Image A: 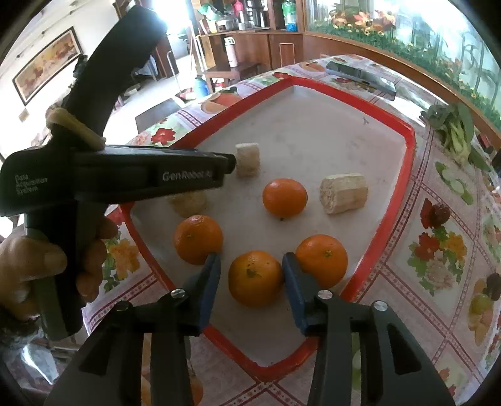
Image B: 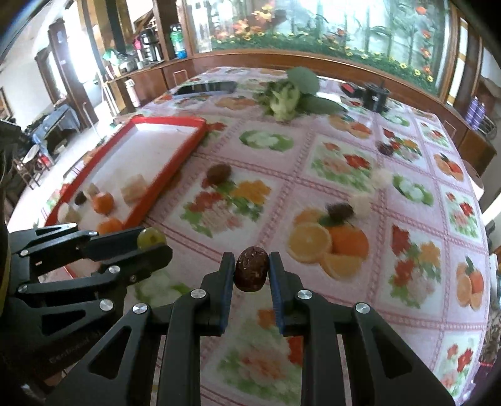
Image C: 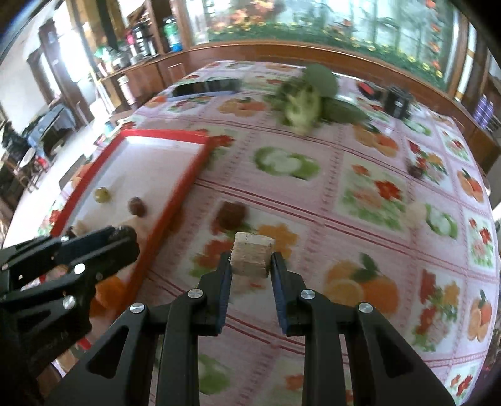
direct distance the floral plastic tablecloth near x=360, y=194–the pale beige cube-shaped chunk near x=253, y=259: 6in
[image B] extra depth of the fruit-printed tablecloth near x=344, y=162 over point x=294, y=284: 6in
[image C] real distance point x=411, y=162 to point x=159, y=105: 20in
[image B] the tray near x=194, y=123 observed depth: 12in
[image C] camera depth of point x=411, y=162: 9in
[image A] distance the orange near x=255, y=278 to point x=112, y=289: 5in
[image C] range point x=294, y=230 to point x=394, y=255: 5in
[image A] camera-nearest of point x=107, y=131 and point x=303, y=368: point x=303, y=368
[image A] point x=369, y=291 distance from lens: 5in
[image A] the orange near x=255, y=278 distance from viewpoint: 4in
